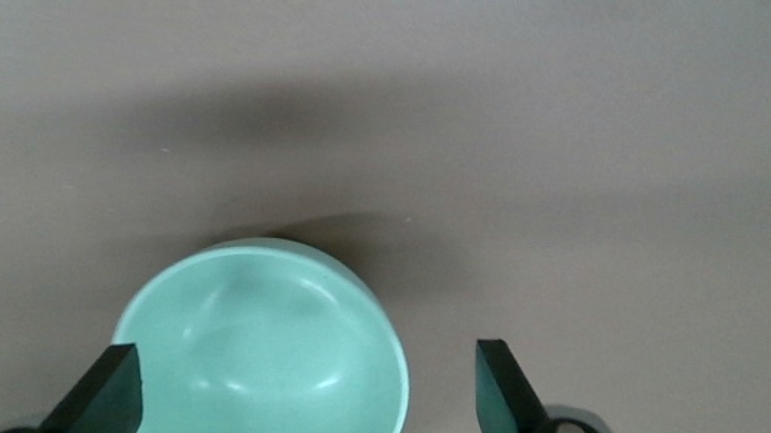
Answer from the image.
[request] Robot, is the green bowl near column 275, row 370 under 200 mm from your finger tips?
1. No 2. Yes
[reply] 2. Yes
